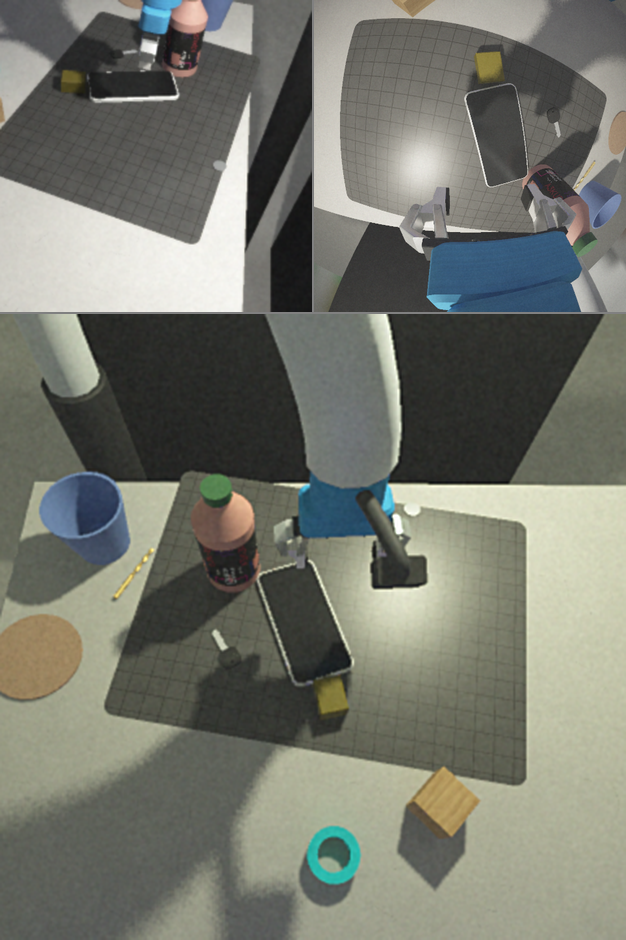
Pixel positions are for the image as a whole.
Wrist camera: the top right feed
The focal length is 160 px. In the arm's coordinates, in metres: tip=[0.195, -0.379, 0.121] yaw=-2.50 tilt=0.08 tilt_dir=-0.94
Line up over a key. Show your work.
Key: at (555, 118)
Spot straight below the gripper: (475, 150)
Error right in the image ≈ 0.126 m
Error up in the image ≈ 0.055 m
Image right, in the arm's axes = (cos(yaw), sin(yaw)) = (cos(-2.50), sin(-2.50)) = (-0.801, -0.598)
Image up, in the arm's axes = (-sin(yaw), cos(yaw)) = (0.598, -0.801)
Move = error right × image right + error up × image up = 0.126 × (-0.801, -0.598) + 0.055 × (0.598, -0.801) = (-0.068, -0.119) m
Goal = tip + move = (0.195, -0.379) + (-0.068, -0.119) = (0.127, -0.498) m
Distance to move = √((-0.068)² + (-0.119)²) = 0.137 m
Already lined up (within 0.02 m)? 0.137 ≥ 0.02, so no
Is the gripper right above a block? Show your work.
Block: at (489, 67)
Spot straight below the gripper: (475, 150)
Error right in the image ≈ 0.012 m
Error up in the image ≈ 0.116 m
Image right, in the arm's axes = (cos(yaw), sin(yaw)) = (cos(-2.50), sin(-2.50)) = (-0.801, -0.598)
Image up, in the arm's axes = (-sin(yaw), cos(yaw)) = (0.598, -0.801)
Move = error right × image right + error up × image up = 0.012 × (-0.801, -0.598) + 0.116 × (0.598, -0.801) = (0.060, -0.100) m
Goal = tip + move = (0.195, -0.379) + (0.060, -0.100) = (0.255, -0.479) m
Distance to move = √(0.060² + (-0.100)²) = 0.117 m
Lined up (within 0.02 m)? 0.117 ≥ 0.02, so no
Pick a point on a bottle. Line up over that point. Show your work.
Bottle: at (564, 191)
Spot straight below the gripper: (475, 150)
Error right in the image ≈ 0.112 m
Error up in the image ≈ -0.025 m
Image right, in the arm's axes = (cos(yaw), sin(yaw)) = (cos(-2.50), sin(-2.50)) = (-0.801, -0.598)
Image up, in the arm's axes = (-sin(yaw), cos(yaw)) = (0.598, -0.801)
Move = error right × image right + error up × image up = 0.112 × (-0.801, -0.598) + (-0.025) × (0.598, -0.801) = (-0.105, -0.047) m
Goal = tip + move = (0.195, -0.379) + (-0.105, -0.047) = (0.090, -0.426) m
Distance to move = √((-0.105)² + (-0.047)²) = 0.115 m
Already lined up (within 0.02 m)? 0.115 ≥ 0.02, so no
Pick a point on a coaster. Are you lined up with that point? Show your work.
Coaster: at (619, 132)
Spot straight below the gripper: (475, 150)
Error right in the image ≈ 0.334 m
Error up in the image ≈ 0.045 m
Image right, in the arm's axes = (cos(yaw), sin(yaw)) = (cos(-2.50), sin(-2.50)) = (-0.801, -0.598)
Image up, in the arm's axes = (-sin(yaw), cos(yaw)) = (0.598, -0.801)
Move = error right × image right + error up × image up = 0.334 × (-0.801, -0.598) + 0.045 × (0.598, -0.801) = (-0.241, -0.236) m
Goal = tip + move = (0.195, -0.379) + (-0.241, -0.236) = (-0.046, -0.615) m
Distance to move = √((-0.241)² + (-0.236)²) = 0.337 m
Lined up (within 0.02 m)? 0.337 ≥ 0.02, so no
